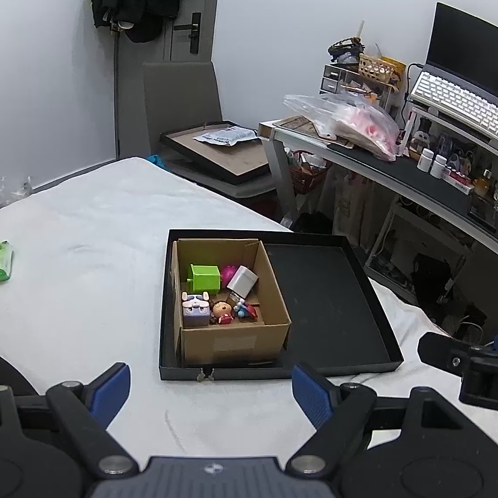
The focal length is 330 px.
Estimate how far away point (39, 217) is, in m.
0.750
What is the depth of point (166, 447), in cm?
38.7
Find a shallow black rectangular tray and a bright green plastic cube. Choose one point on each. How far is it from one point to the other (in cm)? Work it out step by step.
Shallow black rectangular tray: at (331, 305), depth: about 59.6 cm
Bright green plastic cube: at (205, 278), depth: about 54.6 cm
Gap across the image: about 24.2 cm
Depth gap = 59.6 - 54.6 = 5.0 cm
Total distance = sqrt(gap across the image^2 + depth gap^2) = sqrt(24.2^2 + 5.0^2) = 24.7 cm
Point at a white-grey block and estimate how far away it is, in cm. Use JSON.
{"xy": [242, 282], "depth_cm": 55.4}
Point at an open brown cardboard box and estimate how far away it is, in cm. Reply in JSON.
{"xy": [238, 342], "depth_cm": 43.6}
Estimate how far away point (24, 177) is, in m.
1.484
